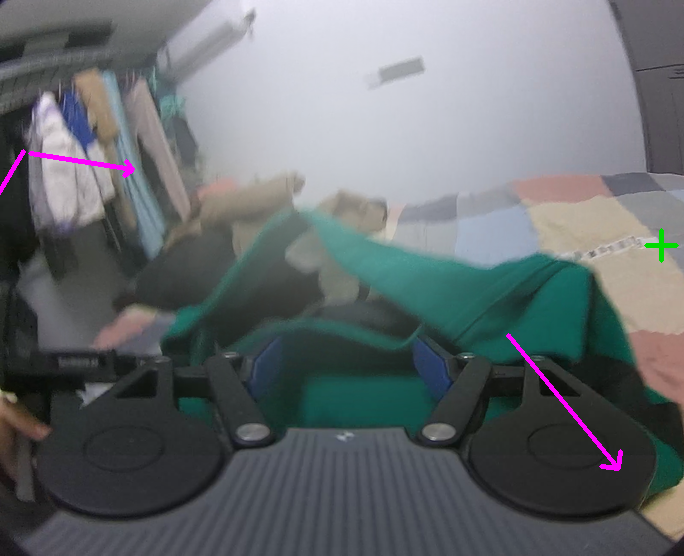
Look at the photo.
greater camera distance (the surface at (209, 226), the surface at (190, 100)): The surface at (190, 100)
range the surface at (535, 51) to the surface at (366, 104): 1.05 m
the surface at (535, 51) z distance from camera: 1.23 m
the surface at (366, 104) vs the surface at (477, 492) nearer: The surface at (477, 492)
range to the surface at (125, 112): 1.40 m
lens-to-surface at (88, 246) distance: 1.55 m
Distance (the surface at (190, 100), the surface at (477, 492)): 2.70 m
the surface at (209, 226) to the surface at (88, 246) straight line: 1.55 m
